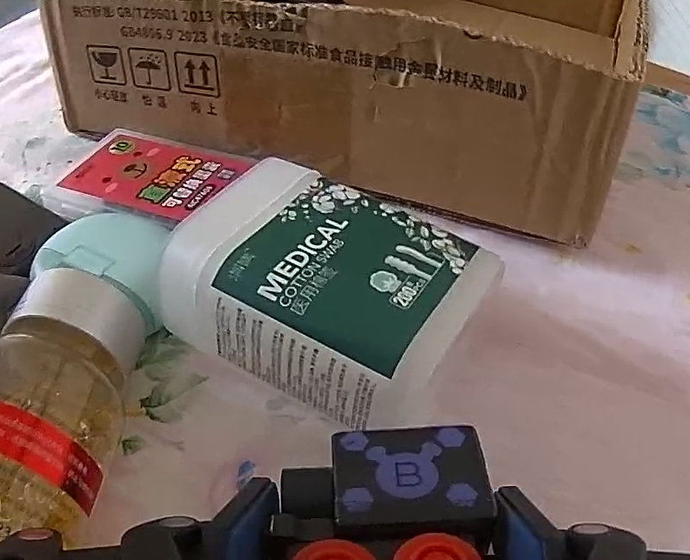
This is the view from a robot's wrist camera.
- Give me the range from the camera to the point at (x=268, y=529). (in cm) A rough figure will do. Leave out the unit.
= 11
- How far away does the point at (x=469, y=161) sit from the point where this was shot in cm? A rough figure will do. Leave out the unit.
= 23
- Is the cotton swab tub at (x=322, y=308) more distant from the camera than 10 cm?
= yes
